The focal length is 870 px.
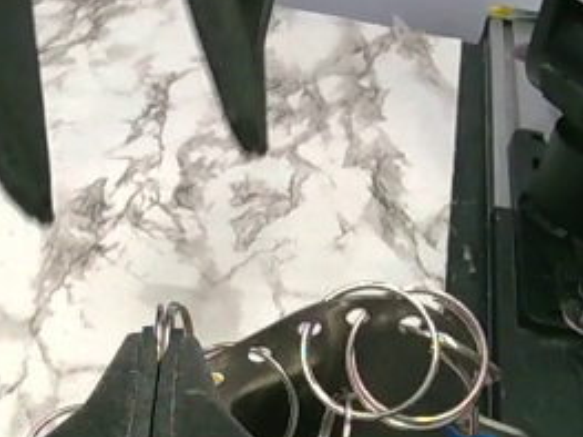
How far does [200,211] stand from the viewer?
1.660ft

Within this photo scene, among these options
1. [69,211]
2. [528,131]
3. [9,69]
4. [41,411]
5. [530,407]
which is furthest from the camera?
[528,131]

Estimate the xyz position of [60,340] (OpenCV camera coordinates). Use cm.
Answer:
(-11.2, 5.9, 41.0)

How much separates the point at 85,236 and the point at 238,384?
344 millimetres

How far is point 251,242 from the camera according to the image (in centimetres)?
49.0

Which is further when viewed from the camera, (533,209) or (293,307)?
(533,209)

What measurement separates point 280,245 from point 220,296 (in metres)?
0.056

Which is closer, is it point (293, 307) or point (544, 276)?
point (293, 307)

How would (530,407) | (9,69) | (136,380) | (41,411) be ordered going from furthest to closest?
(530,407) > (41,411) > (9,69) > (136,380)

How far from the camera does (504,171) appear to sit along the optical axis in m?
0.590

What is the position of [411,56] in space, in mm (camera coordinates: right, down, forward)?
(93, -127, 706)

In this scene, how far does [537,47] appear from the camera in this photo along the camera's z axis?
0.478 m

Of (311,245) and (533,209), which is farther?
(533,209)

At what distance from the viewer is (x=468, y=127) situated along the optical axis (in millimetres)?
632

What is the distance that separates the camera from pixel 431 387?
0.522ft

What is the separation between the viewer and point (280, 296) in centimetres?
46.0

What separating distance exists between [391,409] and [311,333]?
0.020m

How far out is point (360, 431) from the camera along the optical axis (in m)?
0.156

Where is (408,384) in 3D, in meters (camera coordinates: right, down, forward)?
(0.021, 0.030, 0.156)

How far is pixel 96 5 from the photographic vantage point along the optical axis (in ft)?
2.318

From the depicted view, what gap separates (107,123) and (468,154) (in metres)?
0.244

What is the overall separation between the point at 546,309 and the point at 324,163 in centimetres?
17.0

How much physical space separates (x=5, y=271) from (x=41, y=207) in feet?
0.948
